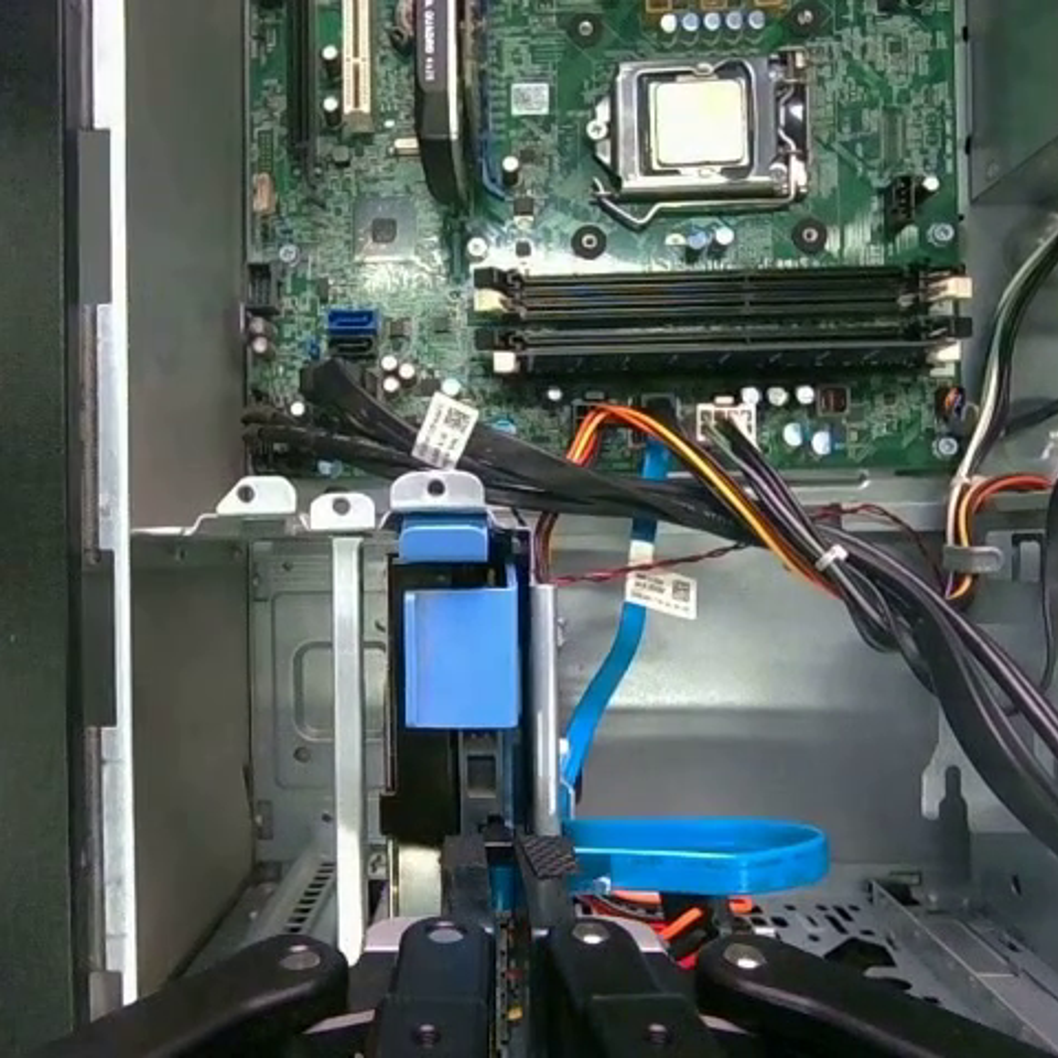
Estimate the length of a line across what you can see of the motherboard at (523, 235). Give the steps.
Physical size ≈ 24.7 cm
Opposite edges: (247, 235), (962, 235)
Size in the image = 962 - 247 = 715 px
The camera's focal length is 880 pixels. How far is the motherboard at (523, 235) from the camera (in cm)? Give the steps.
Distance = focal length * physical size / size in the image = 880 * 24.7 / 715 = 30.4 cm
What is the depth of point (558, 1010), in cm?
10.5
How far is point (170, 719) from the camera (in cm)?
23.5
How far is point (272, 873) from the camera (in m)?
0.309
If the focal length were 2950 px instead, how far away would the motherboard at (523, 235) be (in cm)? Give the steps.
Distance = focal length * physical size / size in the image = 2950 * 24.7 / 715 = 101.9 cm
